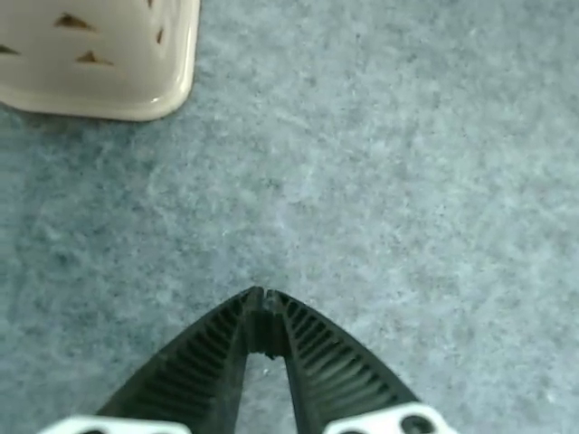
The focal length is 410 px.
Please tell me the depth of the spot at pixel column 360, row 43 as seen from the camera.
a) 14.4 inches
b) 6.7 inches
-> b
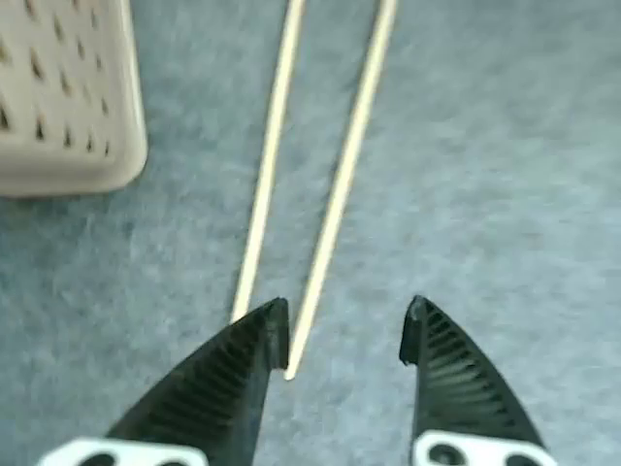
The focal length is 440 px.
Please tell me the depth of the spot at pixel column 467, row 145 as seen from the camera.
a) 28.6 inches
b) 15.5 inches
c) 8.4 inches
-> c
